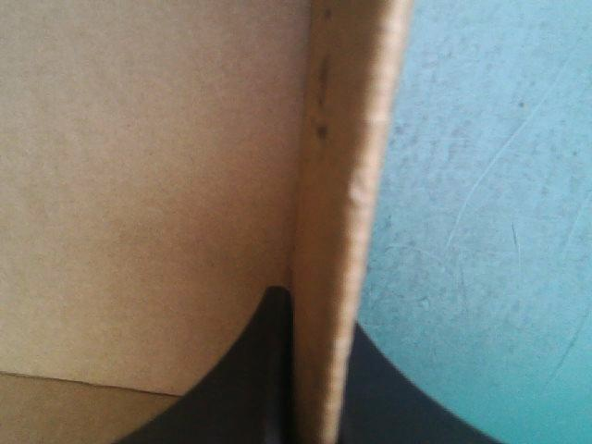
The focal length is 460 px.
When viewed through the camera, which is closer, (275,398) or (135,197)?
(275,398)

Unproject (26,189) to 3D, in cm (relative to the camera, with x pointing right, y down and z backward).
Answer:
(-11.0, -0.5, -18.8)

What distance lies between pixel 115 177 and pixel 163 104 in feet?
0.118

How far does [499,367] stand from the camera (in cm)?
20.2

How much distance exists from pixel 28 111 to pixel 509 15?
199 millimetres

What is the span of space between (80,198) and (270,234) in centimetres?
7.9

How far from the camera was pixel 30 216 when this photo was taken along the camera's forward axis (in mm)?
189

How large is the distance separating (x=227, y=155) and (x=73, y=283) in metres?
0.084

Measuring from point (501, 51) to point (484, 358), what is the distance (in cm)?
13.1

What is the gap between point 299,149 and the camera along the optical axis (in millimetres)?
189

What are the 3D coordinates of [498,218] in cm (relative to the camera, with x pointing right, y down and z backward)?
(8.7, 0.8, -19.6)

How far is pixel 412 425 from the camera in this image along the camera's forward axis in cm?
6.3

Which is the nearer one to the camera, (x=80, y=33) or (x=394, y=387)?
(x=394, y=387)

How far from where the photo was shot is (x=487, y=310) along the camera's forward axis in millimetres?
199

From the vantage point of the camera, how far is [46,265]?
19.2 cm

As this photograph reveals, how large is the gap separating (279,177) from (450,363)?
0.361 ft

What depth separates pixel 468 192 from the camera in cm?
19.5

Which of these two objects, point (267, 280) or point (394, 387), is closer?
point (394, 387)

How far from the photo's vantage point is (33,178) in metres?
0.188

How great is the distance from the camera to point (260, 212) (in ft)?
0.630

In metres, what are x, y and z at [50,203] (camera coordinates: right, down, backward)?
(-0.100, 0.001, -0.189)
